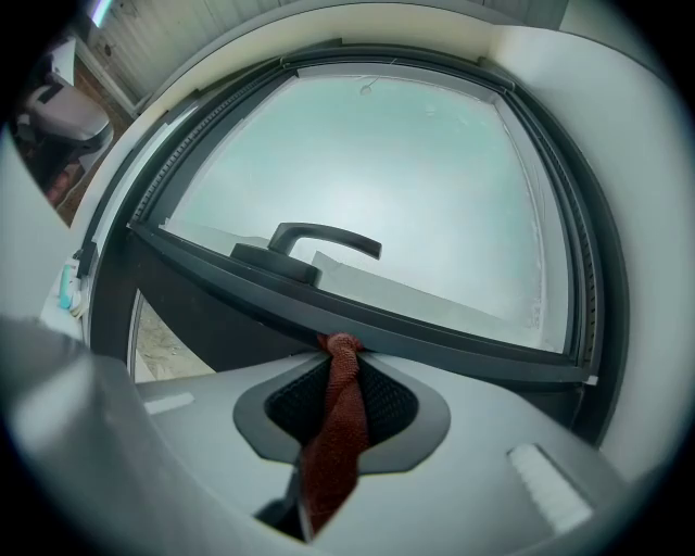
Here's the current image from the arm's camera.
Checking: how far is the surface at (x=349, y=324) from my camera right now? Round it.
roughly 0.10 m
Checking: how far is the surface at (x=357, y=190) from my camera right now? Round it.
roughly 0.23 m
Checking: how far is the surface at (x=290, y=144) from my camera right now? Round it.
roughly 0.27 m
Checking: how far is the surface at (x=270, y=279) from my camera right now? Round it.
roughly 0.14 m
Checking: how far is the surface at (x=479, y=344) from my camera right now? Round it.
roughly 0.10 m
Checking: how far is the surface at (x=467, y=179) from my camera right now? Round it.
roughly 0.22 m
